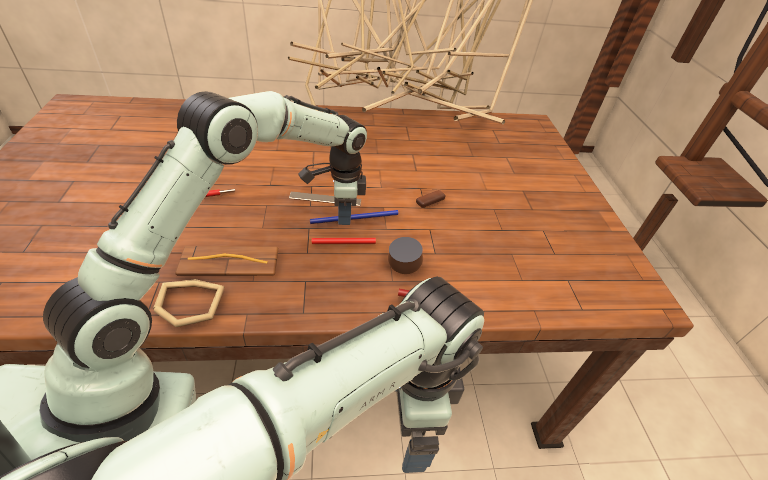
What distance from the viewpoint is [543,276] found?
3.535 feet

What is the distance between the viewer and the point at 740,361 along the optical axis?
6.052 feet

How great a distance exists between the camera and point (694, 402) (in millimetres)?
1687

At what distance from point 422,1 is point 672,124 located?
1.557m

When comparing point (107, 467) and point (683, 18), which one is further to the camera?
point (683, 18)

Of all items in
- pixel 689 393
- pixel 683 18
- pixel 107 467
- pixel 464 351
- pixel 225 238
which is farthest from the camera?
pixel 683 18

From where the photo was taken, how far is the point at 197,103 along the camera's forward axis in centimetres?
61.5

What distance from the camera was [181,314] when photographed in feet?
2.980

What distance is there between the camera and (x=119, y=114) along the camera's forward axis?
1.445 meters

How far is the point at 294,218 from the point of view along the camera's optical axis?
1152 millimetres

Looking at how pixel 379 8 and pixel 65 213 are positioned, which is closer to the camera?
pixel 65 213

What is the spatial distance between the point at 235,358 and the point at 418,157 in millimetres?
828

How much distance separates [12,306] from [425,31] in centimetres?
217.1

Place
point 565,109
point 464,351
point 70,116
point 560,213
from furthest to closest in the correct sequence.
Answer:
point 565,109
point 70,116
point 560,213
point 464,351

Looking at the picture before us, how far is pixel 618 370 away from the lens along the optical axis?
1.162 metres

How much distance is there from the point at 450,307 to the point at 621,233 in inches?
41.13

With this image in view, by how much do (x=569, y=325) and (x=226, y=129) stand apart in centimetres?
81.3

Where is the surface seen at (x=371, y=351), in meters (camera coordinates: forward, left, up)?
(0.314, 0.009, -0.081)

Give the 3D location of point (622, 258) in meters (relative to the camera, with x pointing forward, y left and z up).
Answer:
(1.150, -0.631, -0.049)

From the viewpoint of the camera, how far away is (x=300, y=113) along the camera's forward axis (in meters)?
0.734

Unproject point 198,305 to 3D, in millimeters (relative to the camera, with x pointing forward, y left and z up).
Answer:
(928, 397, -140)

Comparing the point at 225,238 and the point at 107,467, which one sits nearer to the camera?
the point at 107,467

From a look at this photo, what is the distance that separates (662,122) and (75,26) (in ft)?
10.189
